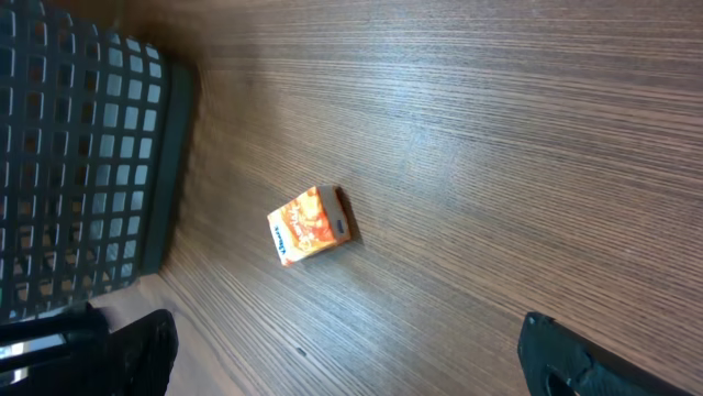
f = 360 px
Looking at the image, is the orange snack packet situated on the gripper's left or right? Left.
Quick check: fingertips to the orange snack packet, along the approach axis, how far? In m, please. 0.194 m.
